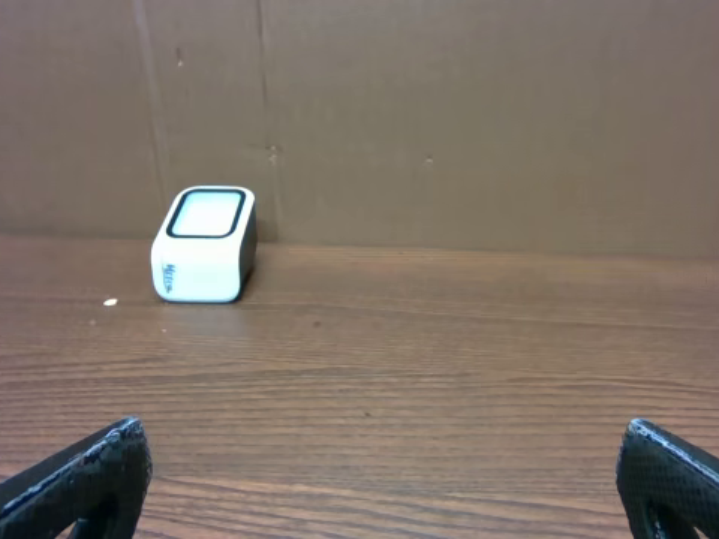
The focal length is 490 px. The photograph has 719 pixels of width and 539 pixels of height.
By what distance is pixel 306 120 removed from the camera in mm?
586

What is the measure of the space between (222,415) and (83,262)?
35.5 cm

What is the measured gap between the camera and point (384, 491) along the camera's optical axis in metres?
0.30

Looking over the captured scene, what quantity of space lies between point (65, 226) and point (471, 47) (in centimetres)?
58.4

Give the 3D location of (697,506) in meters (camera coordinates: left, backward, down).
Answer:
(-0.050, -0.069, 0.035)

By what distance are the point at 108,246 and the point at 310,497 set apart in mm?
494

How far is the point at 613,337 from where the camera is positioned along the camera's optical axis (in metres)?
0.45

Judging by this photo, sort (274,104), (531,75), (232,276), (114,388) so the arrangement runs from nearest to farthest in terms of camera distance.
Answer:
1. (114,388)
2. (232,276)
3. (531,75)
4. (274,104)

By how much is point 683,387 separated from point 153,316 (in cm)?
48.1

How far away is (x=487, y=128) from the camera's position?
56.6 cm

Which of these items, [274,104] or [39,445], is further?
[274,104]

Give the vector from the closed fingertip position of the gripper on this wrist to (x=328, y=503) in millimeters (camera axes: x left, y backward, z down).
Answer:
(22, -197, 106)

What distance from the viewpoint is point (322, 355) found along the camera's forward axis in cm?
42.7

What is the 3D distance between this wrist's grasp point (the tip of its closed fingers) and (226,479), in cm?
25.2

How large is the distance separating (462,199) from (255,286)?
27.4cm

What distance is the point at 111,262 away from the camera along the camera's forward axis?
60.2 cm

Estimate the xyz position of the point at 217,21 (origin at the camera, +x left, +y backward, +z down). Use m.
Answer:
(0.158, -0.549, -0.279)

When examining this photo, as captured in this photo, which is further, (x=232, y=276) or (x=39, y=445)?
(x=232, y=276)

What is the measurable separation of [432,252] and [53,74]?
0.51m

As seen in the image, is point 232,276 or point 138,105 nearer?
point 232,276

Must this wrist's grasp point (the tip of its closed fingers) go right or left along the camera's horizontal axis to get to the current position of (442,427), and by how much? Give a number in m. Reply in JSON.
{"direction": "right", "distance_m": 0.056}

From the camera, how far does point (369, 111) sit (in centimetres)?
57.4

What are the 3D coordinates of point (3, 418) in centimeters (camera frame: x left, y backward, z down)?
(25.8, -36.2, 10.8)

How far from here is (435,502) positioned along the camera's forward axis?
29.1cm

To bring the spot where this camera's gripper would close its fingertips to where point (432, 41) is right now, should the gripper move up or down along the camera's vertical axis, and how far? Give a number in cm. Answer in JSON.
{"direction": "up", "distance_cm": 28.8}

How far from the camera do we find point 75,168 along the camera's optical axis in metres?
0.65

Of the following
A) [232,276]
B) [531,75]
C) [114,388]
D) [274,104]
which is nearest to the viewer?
[114,388]
